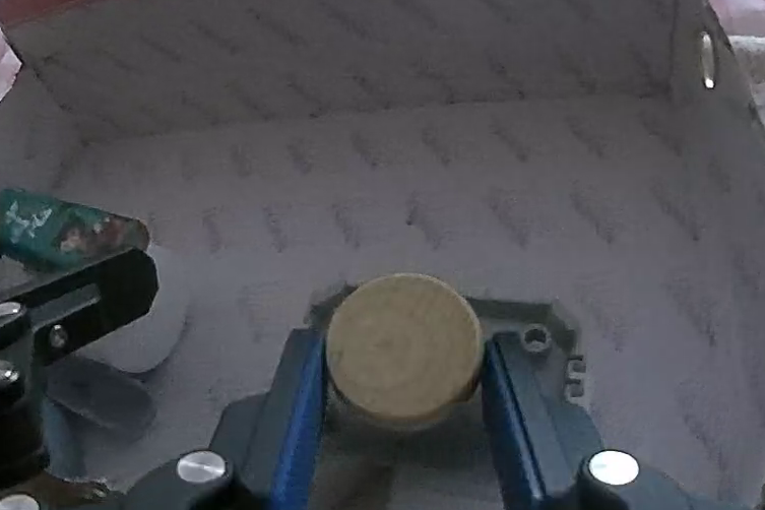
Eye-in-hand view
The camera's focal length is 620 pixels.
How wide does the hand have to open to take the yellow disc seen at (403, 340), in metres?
0.03
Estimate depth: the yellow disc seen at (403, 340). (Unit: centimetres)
12
